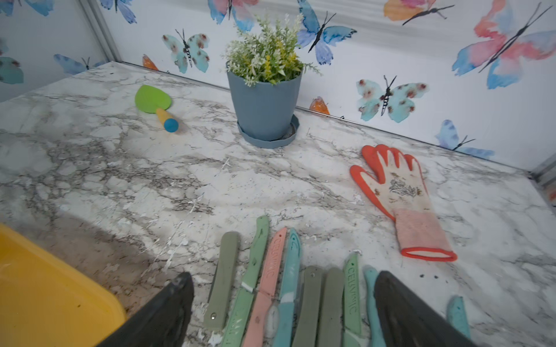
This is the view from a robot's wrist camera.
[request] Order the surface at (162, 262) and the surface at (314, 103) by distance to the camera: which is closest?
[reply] the surface at (162, 262)
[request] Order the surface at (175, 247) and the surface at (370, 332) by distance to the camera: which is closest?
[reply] the surface at (370, 332)
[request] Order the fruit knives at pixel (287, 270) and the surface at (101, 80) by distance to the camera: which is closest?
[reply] the fruit knives at pixel (287, 270)
